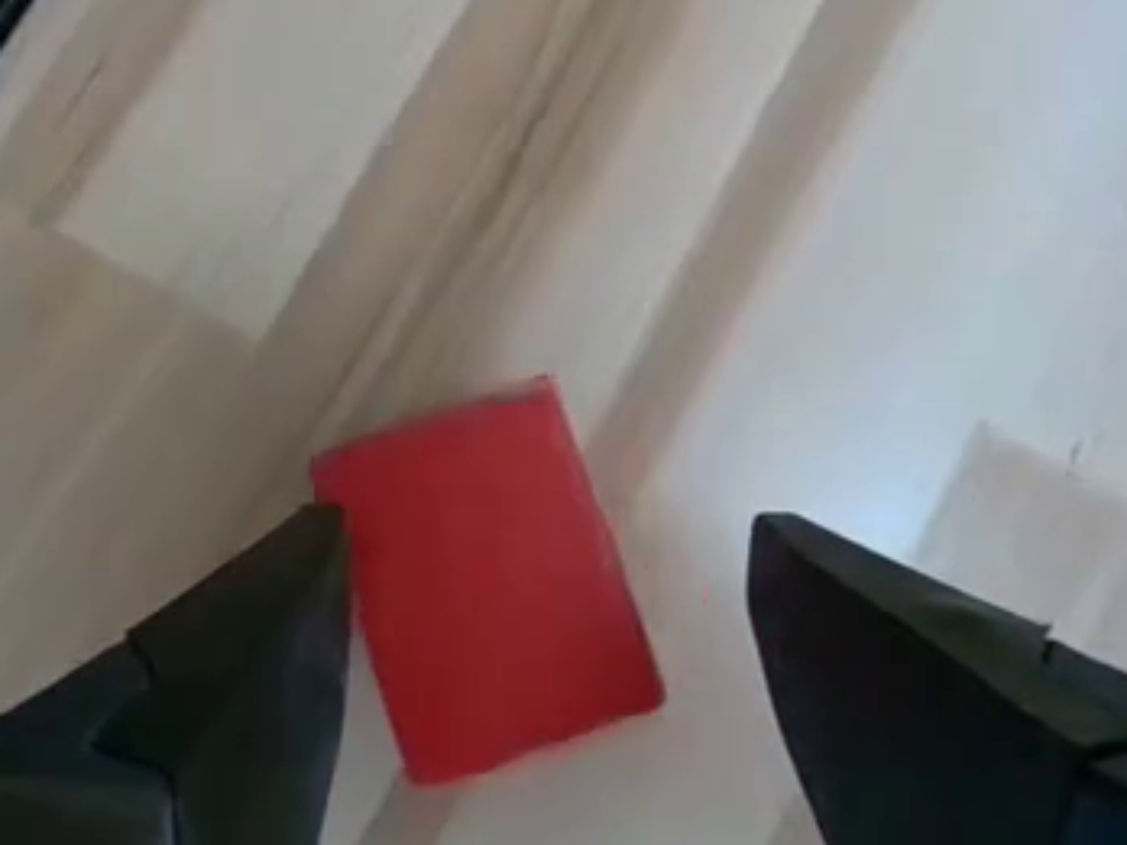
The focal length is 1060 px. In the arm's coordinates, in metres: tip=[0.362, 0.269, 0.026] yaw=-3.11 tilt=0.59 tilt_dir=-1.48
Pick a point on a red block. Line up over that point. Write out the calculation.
Red block: at (487, 577)
Going straight down, the gripper lands at: (554, 555)
Gap right in the picture ~ -0.007 m
Gap up in the picture ~ -0.003 m
Picture right, in the arm's axes = (cos(yaw), sin(yaw)) = (cos(-3.11), sin(-3.11)) = (-1.000, -0.032)
Picture up, in the arm's axes = (-sin(yaw), cos(yaw)) = (0.032, -1.000)
Move = gap right * picture right + gap up * picture up = -0.007 * (-1.000, -0.032) + (-0.003) * (0.032, -1.000) = (0.007, 0.003) m
New position = tip + move = (0.362, 0.269) + (0.007, 0.003) = (0.369, 0.272) m
Distance to move = sqrt(0.007**2 + 0.003**2) = 0.008 m
Lined up before moving (within 0.02 m)? 0.008 < 0.02, so yes
